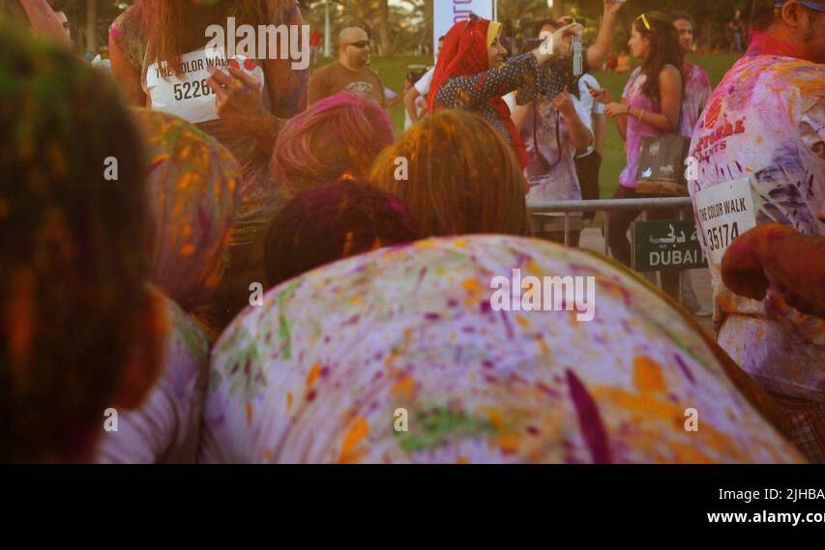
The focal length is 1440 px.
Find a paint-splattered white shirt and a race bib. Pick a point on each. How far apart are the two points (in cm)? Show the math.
Paint-splattered white shirt: pixel (472, 365), depth ≈ 141.3 cm
Race bib: pixel (193, 84), depth ≈ 233.0 cm
Offset across the image ≈ 42.1 cm
Depth offset = 233.0 - 141.3 = 91.7 cm
Total distance = sqrt(offset across the image^2 + depth offset^2) = sqrt(42.1^2 + 91.7^2) = 100.9 cm
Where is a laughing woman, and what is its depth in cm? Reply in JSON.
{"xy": [199, 76], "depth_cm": 233.5}
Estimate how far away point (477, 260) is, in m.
1.498
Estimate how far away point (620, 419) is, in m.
1.380
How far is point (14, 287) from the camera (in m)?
1.304
